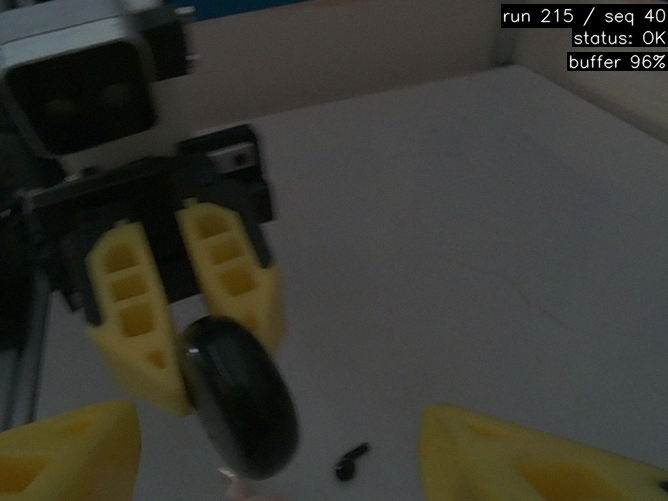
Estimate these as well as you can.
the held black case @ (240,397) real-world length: 5cm
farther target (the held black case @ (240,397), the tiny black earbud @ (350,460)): the tiny black earbud
